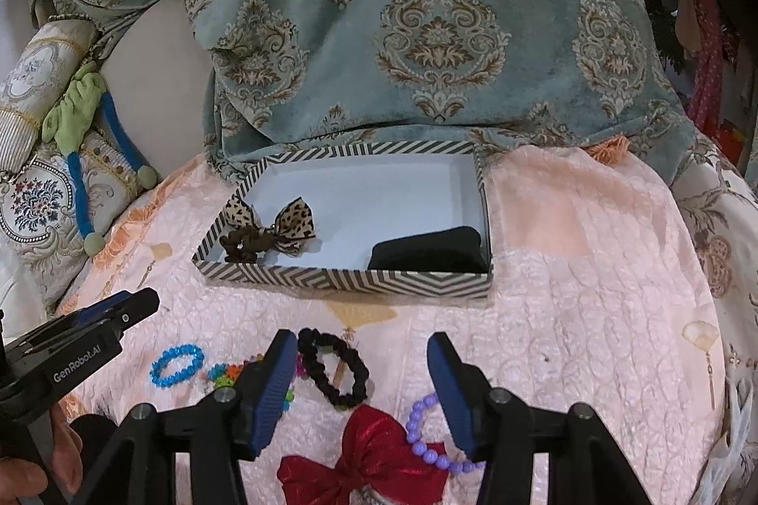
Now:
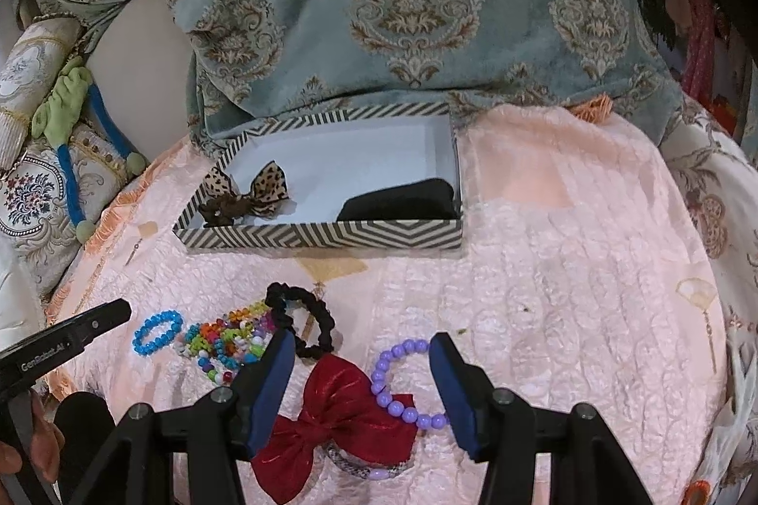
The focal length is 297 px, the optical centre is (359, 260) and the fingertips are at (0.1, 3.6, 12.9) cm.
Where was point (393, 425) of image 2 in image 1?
[425, 470]
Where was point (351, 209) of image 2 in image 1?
[381, 255]
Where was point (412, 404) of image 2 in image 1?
[444, 451]
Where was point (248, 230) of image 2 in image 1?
[274, 270]
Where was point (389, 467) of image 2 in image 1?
out of view
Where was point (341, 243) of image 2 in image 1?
[371, 289]
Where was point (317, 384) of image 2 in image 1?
[354, 433]
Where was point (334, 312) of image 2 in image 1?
[367, 361]
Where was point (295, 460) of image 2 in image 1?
[331, 503]
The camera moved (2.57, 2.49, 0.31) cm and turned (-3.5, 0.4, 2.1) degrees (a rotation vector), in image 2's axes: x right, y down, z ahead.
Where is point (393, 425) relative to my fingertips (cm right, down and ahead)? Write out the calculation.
Match in image 1: (425, 470)
Lens distortion: too large to triangulate
Depth ≈ 14.9 cm
Right of the camera ≈ 1.9 cm
Down from the camera ≈ 9.3 cm
Offset = (right, down, depth) − fingertips = (1.9, 9.3, 14.9) − (0.1, 3.6, 12.9) = (1.8, 5.7, 2.0) cm
Between the fingers? no
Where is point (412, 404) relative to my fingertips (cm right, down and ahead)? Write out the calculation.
Match in image 1: (444, 451)
Lens distortion: too large to triangulate
Depth ≈ 16.0 cm
Right of the camera ≈ 3.2 cm
Down from the camera ≈ 8.5 cm
Offset = (right, down, depth) − fingertips = (3.2, 8.5, 16.0) − (0.1, 3.6, 12.9) = (3.1, 4.9, 3.1) cm
Between the fingers? no
